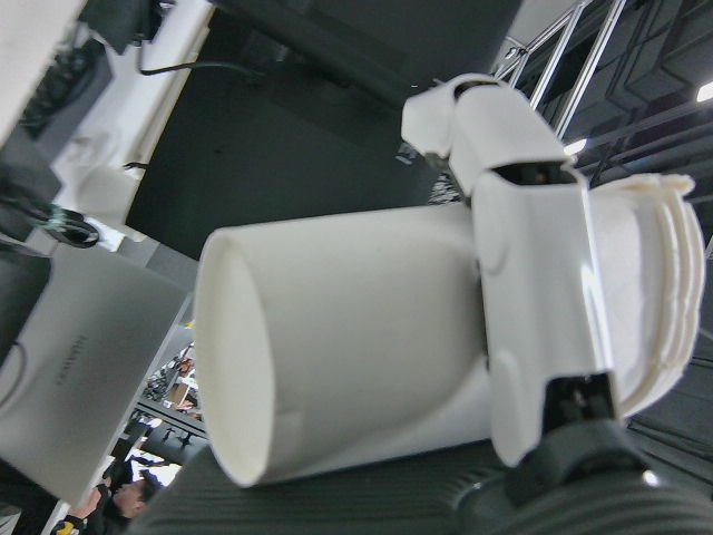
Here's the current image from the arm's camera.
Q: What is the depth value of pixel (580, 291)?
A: The depth is 8.5 centimetres.
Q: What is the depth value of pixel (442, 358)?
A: The depth is 10.3 centimetres.
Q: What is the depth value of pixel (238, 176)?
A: The depth is 59.9 centimetres.
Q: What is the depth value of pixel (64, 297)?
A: The depth is 69.0 centimetres.
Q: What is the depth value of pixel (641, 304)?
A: The depth is 12.3 centimetres.
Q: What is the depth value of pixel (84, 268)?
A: The depth is 69.1 centimetres.
